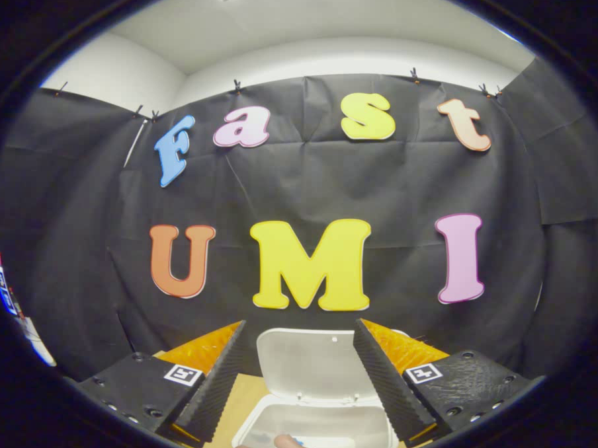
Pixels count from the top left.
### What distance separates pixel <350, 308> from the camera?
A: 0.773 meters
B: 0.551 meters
B

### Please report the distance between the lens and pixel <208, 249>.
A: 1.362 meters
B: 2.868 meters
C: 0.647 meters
C

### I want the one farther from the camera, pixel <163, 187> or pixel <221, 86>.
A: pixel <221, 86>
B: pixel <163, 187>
A

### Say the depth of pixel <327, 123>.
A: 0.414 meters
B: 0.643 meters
B

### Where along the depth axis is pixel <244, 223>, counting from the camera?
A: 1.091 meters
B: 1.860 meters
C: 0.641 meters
C

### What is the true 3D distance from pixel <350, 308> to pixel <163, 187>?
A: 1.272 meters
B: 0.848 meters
B

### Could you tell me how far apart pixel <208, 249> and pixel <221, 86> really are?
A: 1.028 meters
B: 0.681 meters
A

